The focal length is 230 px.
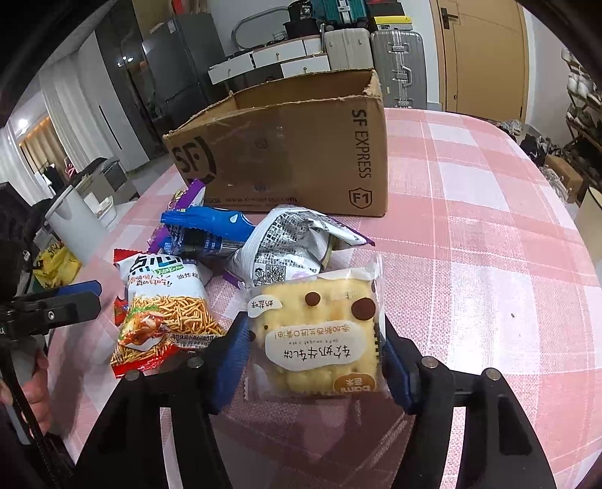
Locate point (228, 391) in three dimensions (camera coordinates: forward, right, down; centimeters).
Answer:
(7.3, -3.1, 4.9)

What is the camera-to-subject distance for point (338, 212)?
0.222 meters

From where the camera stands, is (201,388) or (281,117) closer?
(201,388)

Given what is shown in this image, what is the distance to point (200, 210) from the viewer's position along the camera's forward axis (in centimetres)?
14.5

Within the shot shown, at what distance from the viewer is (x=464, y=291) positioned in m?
0.150

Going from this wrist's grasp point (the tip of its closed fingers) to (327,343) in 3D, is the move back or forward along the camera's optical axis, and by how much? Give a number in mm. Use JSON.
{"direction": "back", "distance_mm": 29}

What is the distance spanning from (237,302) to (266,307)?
3.27 inches

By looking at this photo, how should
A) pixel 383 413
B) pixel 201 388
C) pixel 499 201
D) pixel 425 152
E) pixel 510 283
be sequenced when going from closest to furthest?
pixel 201 388, pixel 383 413, pixel 510 283, pixel 499 201, pixel 425 152

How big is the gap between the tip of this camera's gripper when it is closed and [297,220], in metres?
0.063

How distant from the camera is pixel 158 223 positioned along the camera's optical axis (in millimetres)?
316

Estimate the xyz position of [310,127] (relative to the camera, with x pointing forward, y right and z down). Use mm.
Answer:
(155, -1, -100)

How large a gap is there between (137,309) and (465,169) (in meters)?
0.373

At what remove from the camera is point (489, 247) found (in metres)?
0.167

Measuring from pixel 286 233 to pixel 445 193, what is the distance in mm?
192

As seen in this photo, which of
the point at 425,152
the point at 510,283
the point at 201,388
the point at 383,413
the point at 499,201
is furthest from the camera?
the point at 425,152

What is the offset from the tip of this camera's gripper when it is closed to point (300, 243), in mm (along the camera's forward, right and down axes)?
(19, -8, -47)

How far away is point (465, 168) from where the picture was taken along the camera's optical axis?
243 millimetres

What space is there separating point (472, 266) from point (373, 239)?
0.093 meters

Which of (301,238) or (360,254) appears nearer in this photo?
(301,238)

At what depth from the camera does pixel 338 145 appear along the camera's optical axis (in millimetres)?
162

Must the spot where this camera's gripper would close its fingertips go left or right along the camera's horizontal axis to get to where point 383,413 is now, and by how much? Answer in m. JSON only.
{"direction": "right", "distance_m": 0.043}

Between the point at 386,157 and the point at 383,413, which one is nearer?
the point at 383,413

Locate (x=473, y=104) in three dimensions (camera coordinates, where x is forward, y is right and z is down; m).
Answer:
(1.553, 1.692, -1.635)

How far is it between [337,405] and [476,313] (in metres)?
0.119

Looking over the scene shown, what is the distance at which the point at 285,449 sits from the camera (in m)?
0.109

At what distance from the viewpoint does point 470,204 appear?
0.669 ft

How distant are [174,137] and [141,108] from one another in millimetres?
3202
